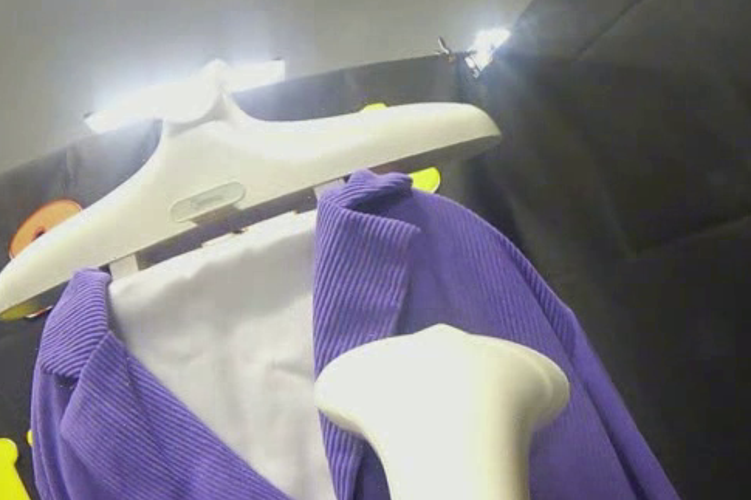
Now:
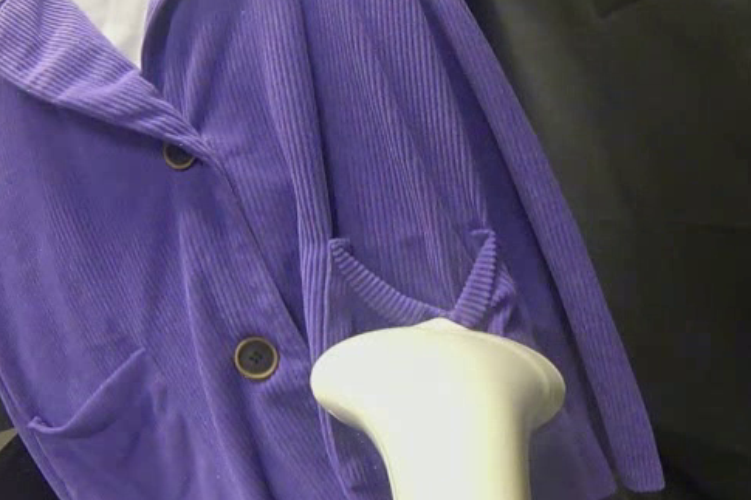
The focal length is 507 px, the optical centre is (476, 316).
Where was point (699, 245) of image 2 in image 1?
[746, 466]
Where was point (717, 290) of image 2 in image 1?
out of view
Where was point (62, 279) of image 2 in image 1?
out of view
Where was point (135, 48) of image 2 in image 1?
[301, 463]
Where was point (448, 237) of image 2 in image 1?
out of view
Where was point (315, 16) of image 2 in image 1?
hidden
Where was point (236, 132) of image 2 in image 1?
out of view
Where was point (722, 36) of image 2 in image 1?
out of view
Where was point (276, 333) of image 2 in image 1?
out of view
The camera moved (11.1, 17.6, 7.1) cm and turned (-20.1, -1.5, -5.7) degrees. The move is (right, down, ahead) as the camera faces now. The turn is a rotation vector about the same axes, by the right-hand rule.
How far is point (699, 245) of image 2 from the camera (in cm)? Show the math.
Match in image 1: (746, 466)
Lens distortion: too large to triangulate
Depth by eye ≈ 66.1 cm
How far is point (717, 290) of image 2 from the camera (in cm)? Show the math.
Match in image 1: out of view, so can't triangulate
Depth by eye ≈ 65.0 cm
